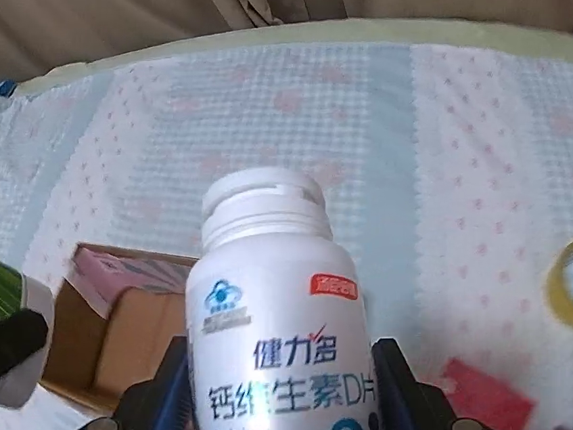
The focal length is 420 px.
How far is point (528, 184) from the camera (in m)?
0.41
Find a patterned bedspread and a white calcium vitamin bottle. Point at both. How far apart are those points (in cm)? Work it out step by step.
Patterned bedspread: at (484, 160), depth ≈ 43.5 cm
White calcium vitamin bottle: at (281, 390), depth ≈ 8.8 cm
Difference in the image plane ≈ 27.2 cm
Depth difference = 43.5 - 8.8 = 34.7 cm
Total distance = √(difference in the image plane² + depth difference²) = √(27.2² + 34.7²) = 44.1 cm
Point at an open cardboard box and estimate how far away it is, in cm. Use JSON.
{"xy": [118, 329], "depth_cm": 43.7}
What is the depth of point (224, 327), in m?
0.10
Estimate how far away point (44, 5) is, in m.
0.69
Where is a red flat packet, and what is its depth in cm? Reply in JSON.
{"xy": [484, 393], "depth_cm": 30.0}
